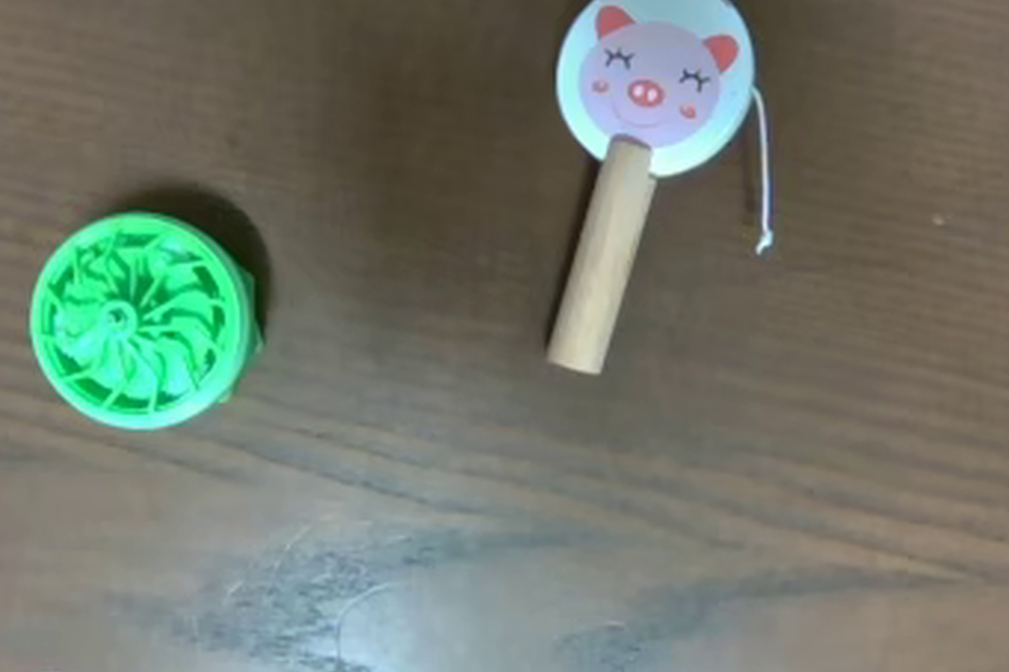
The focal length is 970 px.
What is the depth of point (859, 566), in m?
0.269
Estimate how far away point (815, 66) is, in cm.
26.1
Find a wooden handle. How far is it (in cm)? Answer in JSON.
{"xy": [625, 185], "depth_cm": 24.0}
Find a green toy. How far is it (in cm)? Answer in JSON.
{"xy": [146, 333], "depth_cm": 22.9}
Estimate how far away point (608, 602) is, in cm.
26.5
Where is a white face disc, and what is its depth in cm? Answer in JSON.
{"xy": [658, 45], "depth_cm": 23.9}
